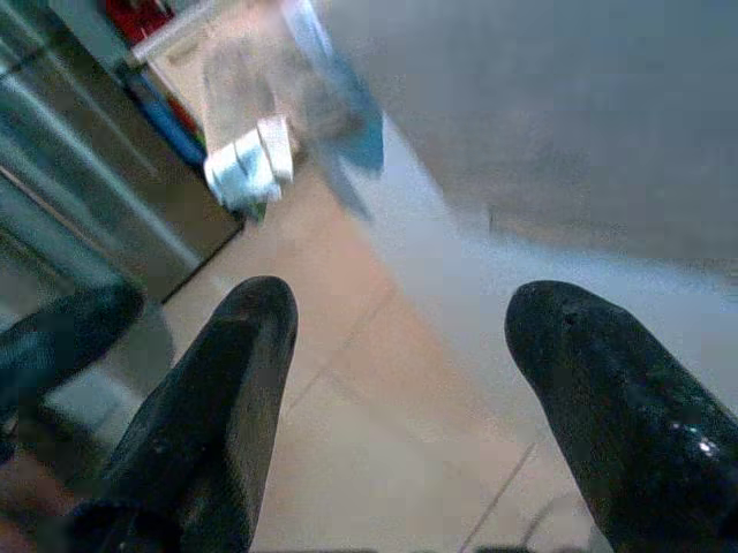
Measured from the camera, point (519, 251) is 33.9 centimeters away.
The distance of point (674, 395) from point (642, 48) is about 14.7 centimeters.
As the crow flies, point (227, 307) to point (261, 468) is 2.9 centimeters.
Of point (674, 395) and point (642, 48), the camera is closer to point (674, 395).
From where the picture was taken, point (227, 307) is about 8.6 centimeters away.
